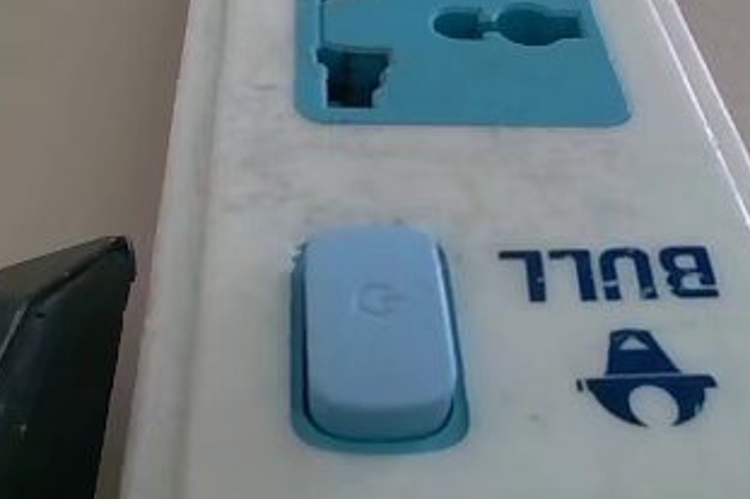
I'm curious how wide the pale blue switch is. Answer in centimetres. 1.2 centimeters
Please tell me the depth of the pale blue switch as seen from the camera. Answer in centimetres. 7.0 centimeters
